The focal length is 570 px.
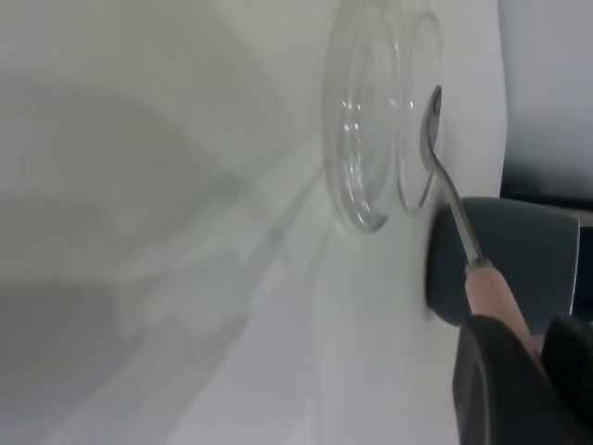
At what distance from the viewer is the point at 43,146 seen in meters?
0.09

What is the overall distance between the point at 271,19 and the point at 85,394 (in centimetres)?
10.0

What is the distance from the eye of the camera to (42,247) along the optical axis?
0.09m

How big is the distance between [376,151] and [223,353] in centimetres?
13.3

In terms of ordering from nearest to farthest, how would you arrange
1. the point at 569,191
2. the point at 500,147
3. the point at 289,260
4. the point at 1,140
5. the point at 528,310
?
the point at 1,140, the point at 289,260, the point at 528,310, the point at 500,147, the point at 569,191

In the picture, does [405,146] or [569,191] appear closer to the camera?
[405,146]

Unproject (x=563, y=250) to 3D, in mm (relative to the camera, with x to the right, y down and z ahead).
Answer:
(160, 13, 351)

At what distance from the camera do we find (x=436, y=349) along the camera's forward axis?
1.515 ft

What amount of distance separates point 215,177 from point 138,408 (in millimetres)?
52

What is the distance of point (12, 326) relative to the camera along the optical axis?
8.5 cm

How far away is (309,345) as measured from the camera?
0.20 metres

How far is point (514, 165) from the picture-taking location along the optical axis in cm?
119.0

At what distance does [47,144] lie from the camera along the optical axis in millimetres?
87

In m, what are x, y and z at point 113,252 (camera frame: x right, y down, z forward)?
(-0.034, 0.004, 0.103)

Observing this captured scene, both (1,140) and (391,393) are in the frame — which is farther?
(391,393)

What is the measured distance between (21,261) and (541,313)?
0.33 meters

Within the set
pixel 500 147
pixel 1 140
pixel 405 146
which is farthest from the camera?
pixel 500 147

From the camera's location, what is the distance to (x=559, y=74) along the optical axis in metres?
0.81

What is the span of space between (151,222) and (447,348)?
1.492 ft

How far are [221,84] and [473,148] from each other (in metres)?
0.47

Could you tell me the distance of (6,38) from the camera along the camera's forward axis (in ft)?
0.26

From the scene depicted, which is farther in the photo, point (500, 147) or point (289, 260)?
point (500, 147)

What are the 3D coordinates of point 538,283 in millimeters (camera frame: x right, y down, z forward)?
(145, 33, 352)
